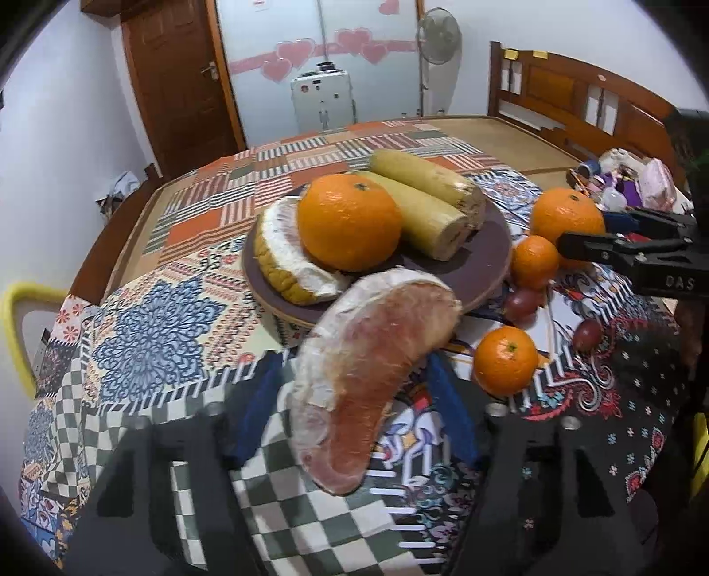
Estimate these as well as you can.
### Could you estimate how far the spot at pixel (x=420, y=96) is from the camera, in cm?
173.4cm

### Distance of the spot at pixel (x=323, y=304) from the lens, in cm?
15.2cm

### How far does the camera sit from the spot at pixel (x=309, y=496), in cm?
9.3cm

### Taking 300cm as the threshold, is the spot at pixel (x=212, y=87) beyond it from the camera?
no

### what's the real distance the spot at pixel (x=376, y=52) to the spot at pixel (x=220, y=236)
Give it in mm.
1905mm

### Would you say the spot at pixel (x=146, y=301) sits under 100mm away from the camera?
no

